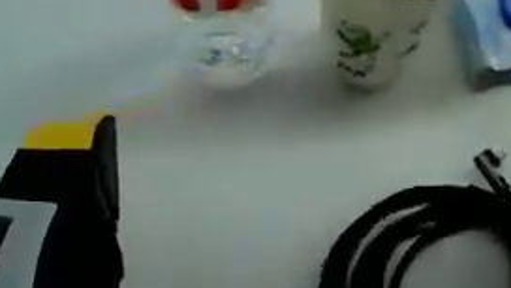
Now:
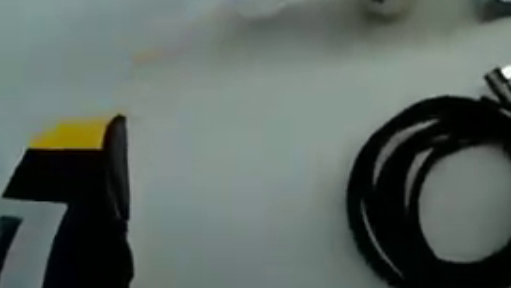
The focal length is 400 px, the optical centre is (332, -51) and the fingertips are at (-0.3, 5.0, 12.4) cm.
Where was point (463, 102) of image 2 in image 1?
[449, 190]
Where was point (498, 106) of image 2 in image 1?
[488, 193]
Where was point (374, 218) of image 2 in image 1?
out of view
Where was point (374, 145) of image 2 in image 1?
[353, 234]
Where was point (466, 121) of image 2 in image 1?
[453, 209]
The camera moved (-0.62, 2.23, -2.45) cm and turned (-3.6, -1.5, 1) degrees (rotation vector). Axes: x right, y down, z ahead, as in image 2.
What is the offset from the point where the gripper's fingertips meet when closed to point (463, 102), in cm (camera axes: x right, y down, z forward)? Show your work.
Match in image 1: (449, 190)
Lens distortion: too large to triangulate
Depth by eye ≈ 19.1 cm
Right of the camera ≈ 6.9 cm
Down from the camera ≈ 8.0 cm
Offset = (right, down, depth) - fingertips = (6.9, 8.0, 19.1) - (-0.3, 5.0, 12.4) = (7.2, 3.0, 6.7) cm
Between the fingers? no
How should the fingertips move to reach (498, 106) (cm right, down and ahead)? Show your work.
Match in image 1: (488, 193)
Lens distortion: too large to triangulate
Depth by eye ≈ 18.8 cm
Right of the camera ≈ 8.9 cm
Down from the camera ≈ 8.3 cm
Offset = (right, down, depth) - fingertips = (8.9, 8.3, 18.8) - (-0.3, 5.0, 12.4) = (9.2, 3.3, 6.4) cm
Between the fingers? no
